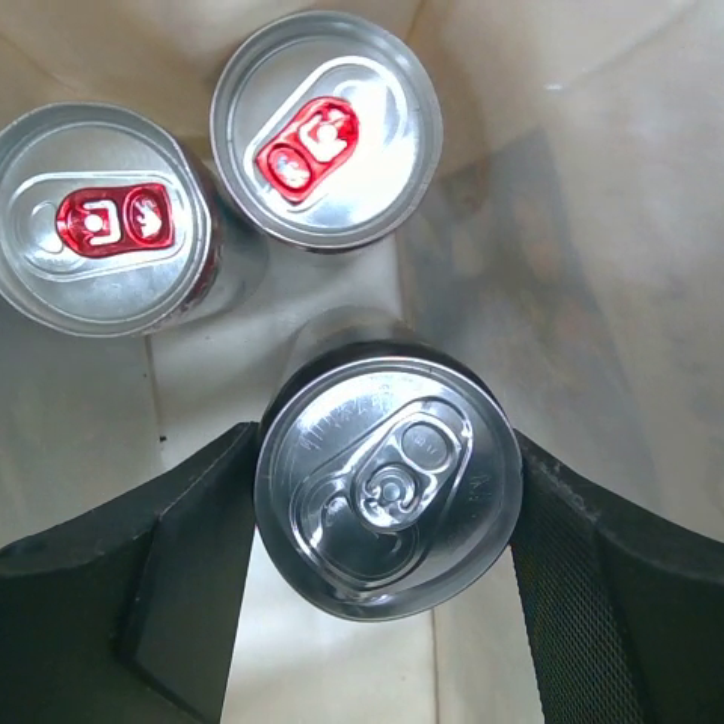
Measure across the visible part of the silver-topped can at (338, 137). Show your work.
True size ~ 5.1 cm
Edges: (220, 78), (429, 183)
Apparent size = sqrt((429 - 220)**2 + (183 - 78)**2) = 234 px
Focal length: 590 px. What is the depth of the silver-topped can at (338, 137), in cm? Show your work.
Distance = focal length * true size / apparent size = 590 * 5.1 / 234 = 12.9 cm
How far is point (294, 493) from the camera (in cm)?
11.4
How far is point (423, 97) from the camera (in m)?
0.133
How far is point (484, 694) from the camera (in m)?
0.249
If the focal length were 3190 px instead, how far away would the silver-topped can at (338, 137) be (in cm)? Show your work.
Distance = focal length * true size / apparent size = 3190 * 5.1 / 234 = 69.5 cm
